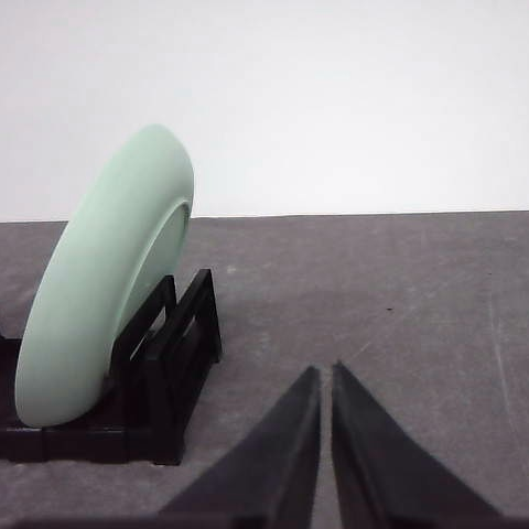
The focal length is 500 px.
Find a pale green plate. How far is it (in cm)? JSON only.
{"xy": [120, 243], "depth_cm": 24.6}
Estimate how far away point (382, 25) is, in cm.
64.0
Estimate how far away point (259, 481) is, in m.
0.07
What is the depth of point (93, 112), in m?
0.69
